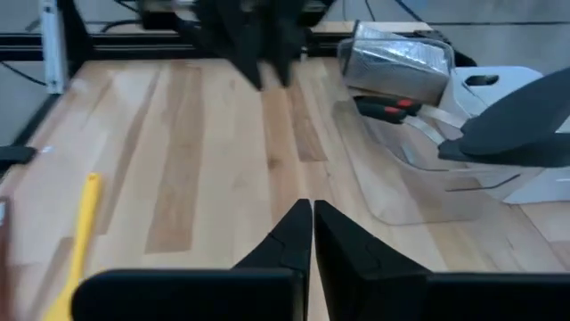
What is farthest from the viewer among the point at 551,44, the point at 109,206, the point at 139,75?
the point at 551,44

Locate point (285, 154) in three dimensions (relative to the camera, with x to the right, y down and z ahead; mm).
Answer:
(0, -10, 400)

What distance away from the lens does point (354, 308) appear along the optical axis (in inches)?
2.40

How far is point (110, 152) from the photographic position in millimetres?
385

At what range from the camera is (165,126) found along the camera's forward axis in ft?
1.401

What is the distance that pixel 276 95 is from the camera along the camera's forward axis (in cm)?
49.4

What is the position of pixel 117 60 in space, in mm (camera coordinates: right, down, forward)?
(-322, -195, 550)

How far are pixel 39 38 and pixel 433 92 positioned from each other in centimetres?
72.7

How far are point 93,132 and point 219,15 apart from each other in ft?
0.982

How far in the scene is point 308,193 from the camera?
35.6 centimetres

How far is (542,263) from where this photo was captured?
307 mm

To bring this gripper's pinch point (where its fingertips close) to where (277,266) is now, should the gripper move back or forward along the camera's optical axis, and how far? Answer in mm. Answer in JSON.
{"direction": "back", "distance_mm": 49}

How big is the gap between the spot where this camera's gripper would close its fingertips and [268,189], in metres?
0.251

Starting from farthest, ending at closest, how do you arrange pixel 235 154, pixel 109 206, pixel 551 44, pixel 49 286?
pixel 551 44
pixel 235 154
pixel 109 206
pixel 49 286

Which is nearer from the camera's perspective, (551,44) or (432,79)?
(432,79)

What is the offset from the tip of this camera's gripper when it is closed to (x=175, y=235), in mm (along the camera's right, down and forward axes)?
(-128, 60, 200)

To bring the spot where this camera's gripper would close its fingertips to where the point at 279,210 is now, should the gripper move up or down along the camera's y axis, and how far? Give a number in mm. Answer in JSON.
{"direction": "down", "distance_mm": 38}

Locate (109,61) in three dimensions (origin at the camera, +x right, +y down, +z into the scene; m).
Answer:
(-0.334, -0.192, 0.547)

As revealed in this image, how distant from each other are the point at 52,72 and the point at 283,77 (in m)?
0.443

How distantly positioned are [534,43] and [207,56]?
3.571 metres

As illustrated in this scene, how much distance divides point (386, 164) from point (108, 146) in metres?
0.381

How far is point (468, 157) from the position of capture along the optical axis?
0.958 feet

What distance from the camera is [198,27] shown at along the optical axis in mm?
240

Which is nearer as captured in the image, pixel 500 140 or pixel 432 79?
pixel 500 140

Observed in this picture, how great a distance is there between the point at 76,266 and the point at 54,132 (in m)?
0.227

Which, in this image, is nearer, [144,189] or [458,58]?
[144,189]

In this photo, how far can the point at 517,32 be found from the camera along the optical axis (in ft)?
9.796
